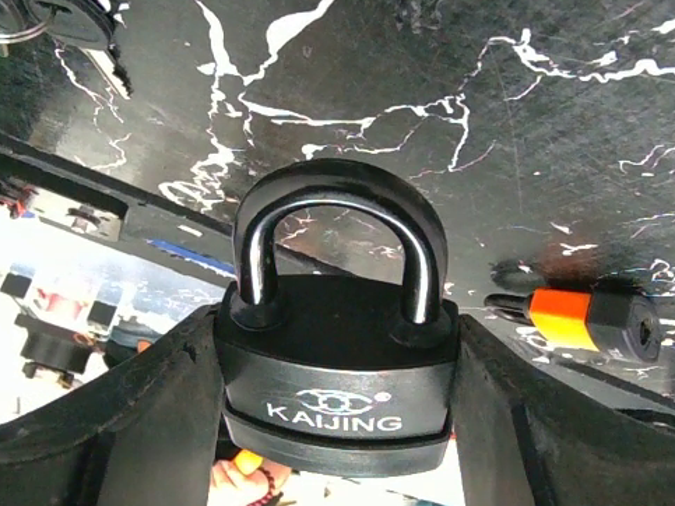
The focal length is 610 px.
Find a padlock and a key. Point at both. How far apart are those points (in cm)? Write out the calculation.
Padlock: pixel (337, 343), depth: about 13.0 cm
Key: pixel (83, 27), depth: about 15.9 cm
Offset in the image plane: about 10.4 cm
Depth offset = 15.9 - 13.0 = 2.9 cm
Straight-line distance = sqrt(offset in the image plane^2 + depth offset^2) = sqrt(10.4^2 + 2.9^2) = 10.8 cm
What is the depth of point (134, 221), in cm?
36.2
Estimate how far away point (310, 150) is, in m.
0.20
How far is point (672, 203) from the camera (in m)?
0.17
